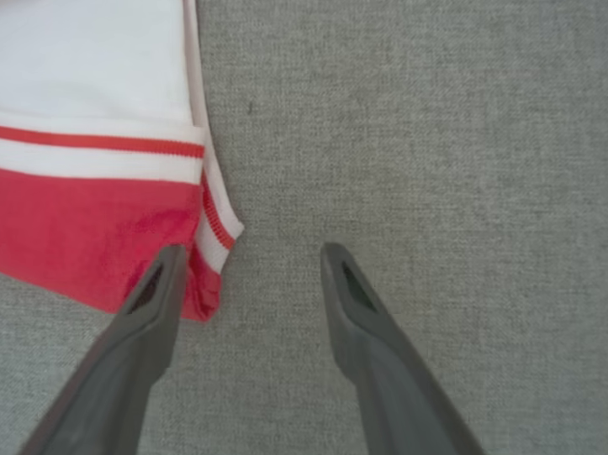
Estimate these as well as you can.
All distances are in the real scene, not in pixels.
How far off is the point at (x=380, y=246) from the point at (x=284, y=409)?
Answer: Best guess: 5.5 cm.
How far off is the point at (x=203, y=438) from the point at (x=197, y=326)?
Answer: Best guess: 3.4 cm.
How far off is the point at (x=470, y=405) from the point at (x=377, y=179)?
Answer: Best guess: 6.8 cm.
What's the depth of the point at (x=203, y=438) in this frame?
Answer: 12.5 cm.
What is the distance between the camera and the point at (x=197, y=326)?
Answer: The camera is 12.4 cm from the point at (x=197, y=326).
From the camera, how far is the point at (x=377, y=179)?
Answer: Roughly 12.2 cm.
